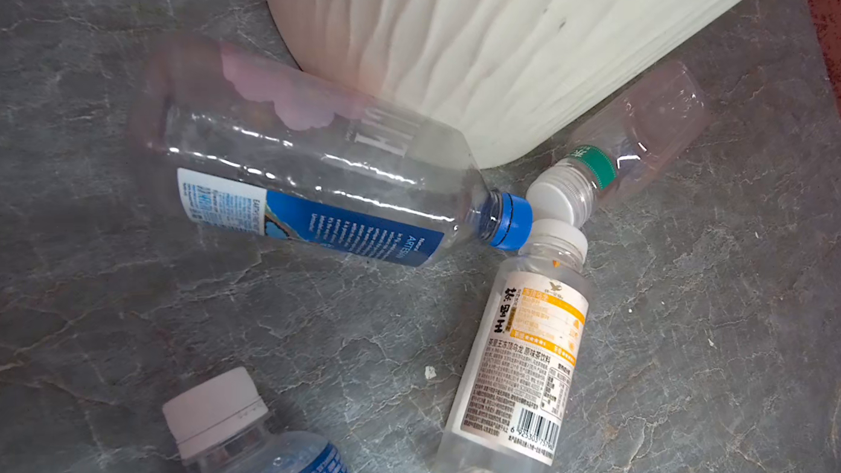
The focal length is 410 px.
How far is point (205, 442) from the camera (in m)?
0.147
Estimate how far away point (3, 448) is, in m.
0.155
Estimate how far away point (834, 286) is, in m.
0.465
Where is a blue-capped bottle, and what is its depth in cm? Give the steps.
Pixel: (272, 153)
Opposite edges: (307, 242), (357, 92)
Size in the image = √((357 − 307)² + (242 − 92)²) = 158 px
True size ≈ 6.7 cm
Depth = focal length × true size / size in the image = 410 × 6.7 / 158 = 17.4 cm
